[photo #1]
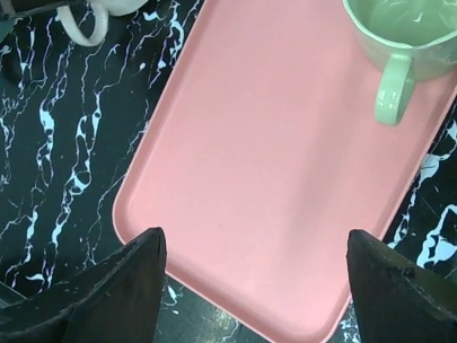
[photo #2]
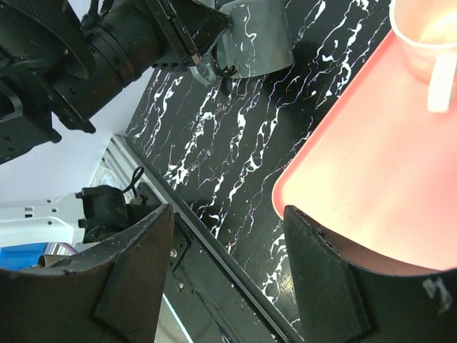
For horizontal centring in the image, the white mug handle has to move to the left.
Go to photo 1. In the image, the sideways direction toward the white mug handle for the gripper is left.
